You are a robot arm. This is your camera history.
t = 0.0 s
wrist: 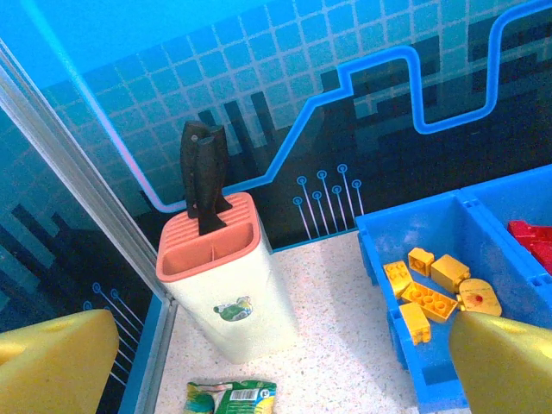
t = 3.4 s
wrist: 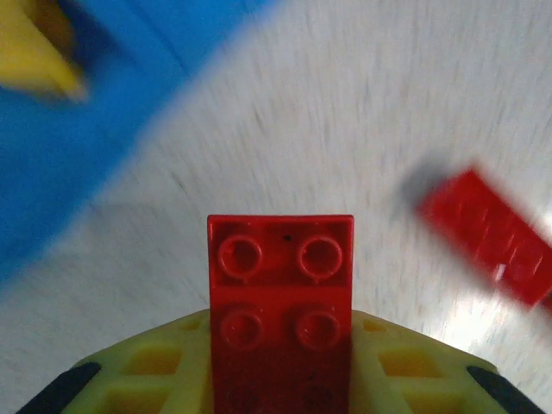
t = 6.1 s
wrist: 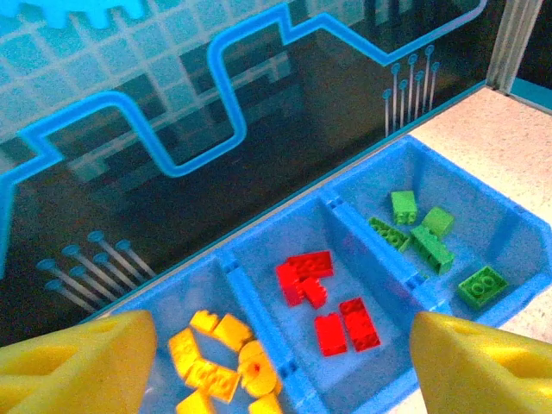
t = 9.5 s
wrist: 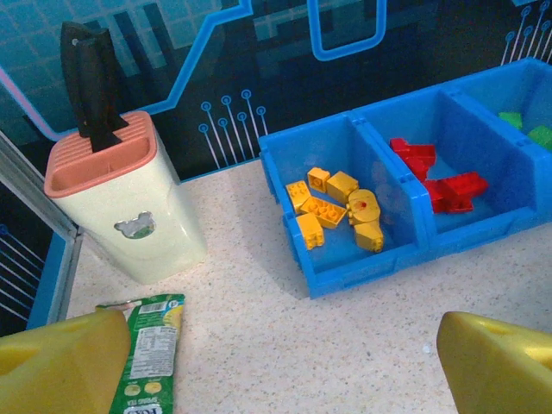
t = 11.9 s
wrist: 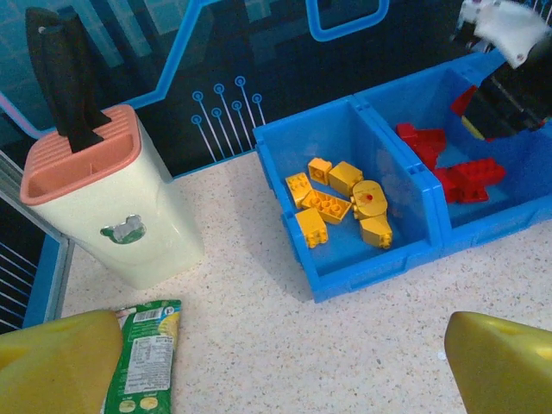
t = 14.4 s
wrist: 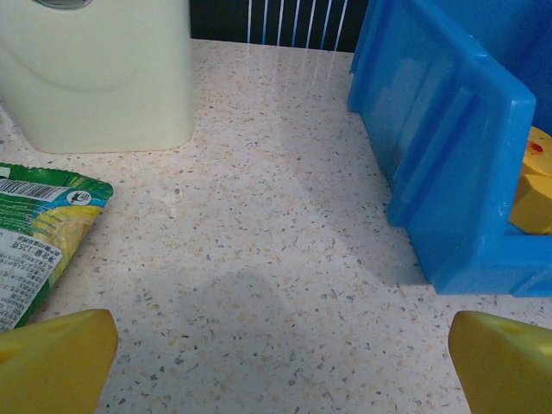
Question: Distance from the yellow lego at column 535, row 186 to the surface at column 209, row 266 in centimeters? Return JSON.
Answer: {"result_cm": 20.9}

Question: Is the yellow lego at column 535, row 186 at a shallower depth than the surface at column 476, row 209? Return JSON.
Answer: {"result": false}

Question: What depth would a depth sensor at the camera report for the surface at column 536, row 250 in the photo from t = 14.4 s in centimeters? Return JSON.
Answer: {"result_cm": 15.1}

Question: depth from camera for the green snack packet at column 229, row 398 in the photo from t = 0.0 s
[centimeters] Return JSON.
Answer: {"result_cm": 43.0}

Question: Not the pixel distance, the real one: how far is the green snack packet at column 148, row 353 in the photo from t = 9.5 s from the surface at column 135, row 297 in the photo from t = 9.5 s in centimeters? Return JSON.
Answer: {"result_cm": 11.5}

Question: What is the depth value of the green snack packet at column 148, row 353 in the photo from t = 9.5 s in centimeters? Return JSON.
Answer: {"result_cm": 40.1}

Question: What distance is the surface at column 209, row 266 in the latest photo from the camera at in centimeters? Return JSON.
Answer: {"result_cm": 19.1}

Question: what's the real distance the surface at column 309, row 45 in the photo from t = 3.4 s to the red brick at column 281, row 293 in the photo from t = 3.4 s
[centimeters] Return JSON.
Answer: {"result_cm": 15.7}

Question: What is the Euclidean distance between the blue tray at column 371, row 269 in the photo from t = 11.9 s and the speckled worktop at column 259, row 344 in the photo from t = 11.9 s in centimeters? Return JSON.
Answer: {"result_cm": 15.7}

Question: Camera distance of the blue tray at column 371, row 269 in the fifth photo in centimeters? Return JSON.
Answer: {"result_cm": 36.3}

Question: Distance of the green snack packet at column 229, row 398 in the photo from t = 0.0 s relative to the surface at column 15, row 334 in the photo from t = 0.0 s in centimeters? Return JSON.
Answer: {"result_cm": 41.8}

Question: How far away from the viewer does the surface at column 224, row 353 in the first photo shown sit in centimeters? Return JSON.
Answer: {"result_cm": 47.8}

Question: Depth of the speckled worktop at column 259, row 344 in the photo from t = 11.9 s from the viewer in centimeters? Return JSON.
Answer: {"result_cm": 39.2}

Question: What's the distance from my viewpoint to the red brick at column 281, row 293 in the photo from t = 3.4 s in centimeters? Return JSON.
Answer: {"result_cm": 7.2}

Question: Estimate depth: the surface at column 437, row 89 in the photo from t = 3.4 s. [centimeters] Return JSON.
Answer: {"result_cm": 17.9}

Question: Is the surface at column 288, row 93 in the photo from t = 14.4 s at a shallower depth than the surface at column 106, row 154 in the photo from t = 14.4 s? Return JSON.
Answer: {"result": false}

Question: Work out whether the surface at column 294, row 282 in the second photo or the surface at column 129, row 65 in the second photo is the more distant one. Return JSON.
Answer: {"result": "surface at column 129, row 65 in the second photo"}

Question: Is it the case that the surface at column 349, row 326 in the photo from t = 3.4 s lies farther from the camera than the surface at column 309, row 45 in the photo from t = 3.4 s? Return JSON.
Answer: {"result": false}

